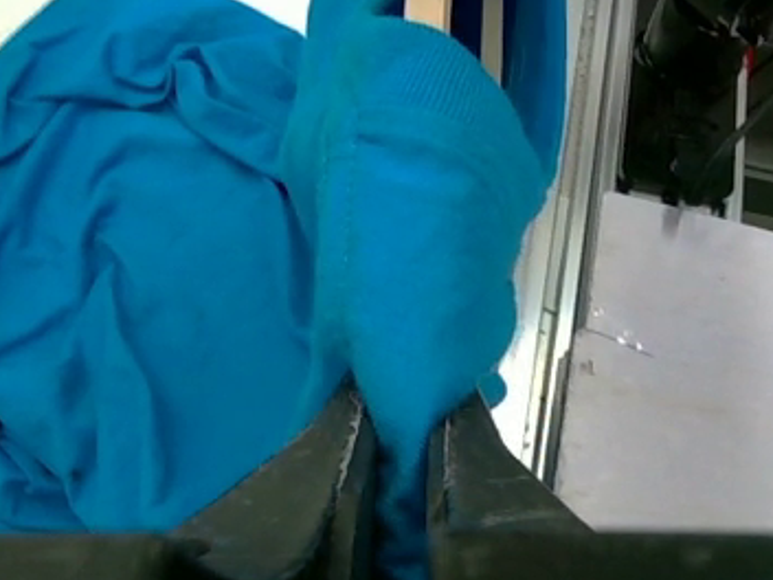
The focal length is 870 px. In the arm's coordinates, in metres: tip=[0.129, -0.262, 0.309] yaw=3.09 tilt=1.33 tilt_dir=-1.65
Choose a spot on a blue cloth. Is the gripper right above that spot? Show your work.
Blue cloth: at (183, 212)
Going straight down, the gripper lands at: (416, 393)
Gap right in the image ≈ -0.114 m
Gap up in the image ≈ 0.197 m
Image right, in the arm's axes = (cos(yaw), sin(yaw)) = (cos(3.09), sin(3.09)) = (-0.999, 0.052)
Image up, in the arm's axes = (-sin(yaw), cos(yaw)) = (-0.052, -0.999)
Move = gap right × image right + gap up × image up = -0.114 × (-0.999, 0.052) + 0.197 × (-0.052, -0.999) = (0.104, -0.203) m
Goal = tip + move = (0.129, -0.262) + (0.104, -0.203) = (0.233, -0.465) m
Distance to move = √(0.104² + (-0.203)²) = 0.228 m
Lined up (within 0.02 m)? 0.228 ≥ 0.02, so no
